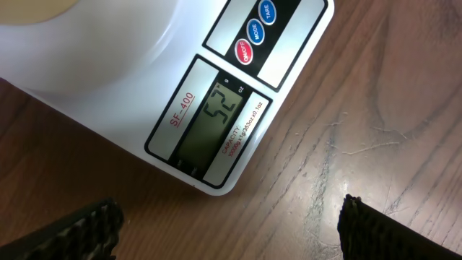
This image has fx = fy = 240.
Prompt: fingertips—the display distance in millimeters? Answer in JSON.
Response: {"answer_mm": 62}

